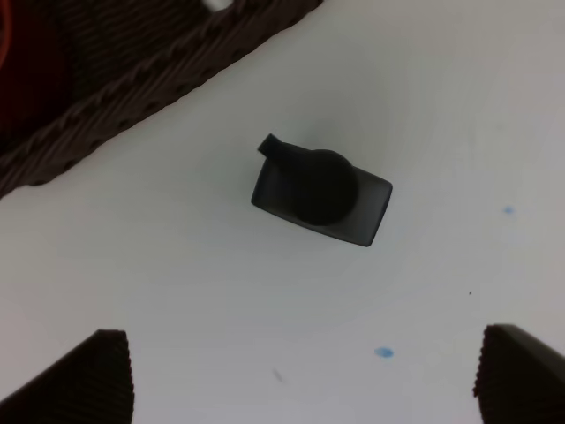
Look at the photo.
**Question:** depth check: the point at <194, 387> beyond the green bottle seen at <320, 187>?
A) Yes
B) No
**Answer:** A) Yes

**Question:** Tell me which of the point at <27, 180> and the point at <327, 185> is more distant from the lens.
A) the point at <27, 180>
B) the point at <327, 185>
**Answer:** A) the point at <27, 180>

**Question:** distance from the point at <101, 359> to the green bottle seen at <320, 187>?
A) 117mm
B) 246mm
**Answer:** A) 117mm

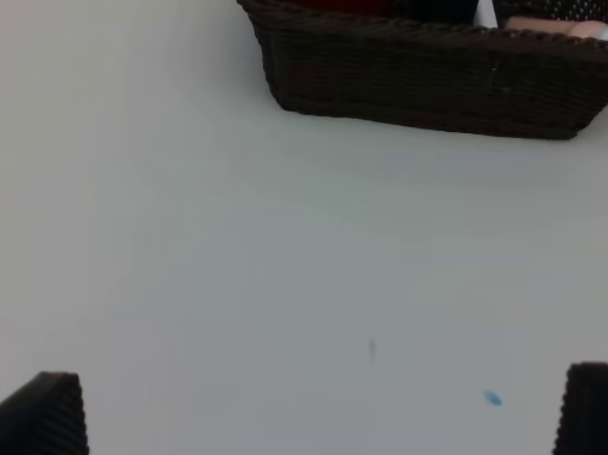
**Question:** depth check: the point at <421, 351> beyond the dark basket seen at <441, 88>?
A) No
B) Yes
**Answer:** A) No

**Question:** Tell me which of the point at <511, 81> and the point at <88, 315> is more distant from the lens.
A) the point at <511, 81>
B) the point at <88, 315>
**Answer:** A) the point at <511, 81>

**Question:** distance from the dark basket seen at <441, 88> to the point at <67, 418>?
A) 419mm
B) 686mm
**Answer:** A) 419mm

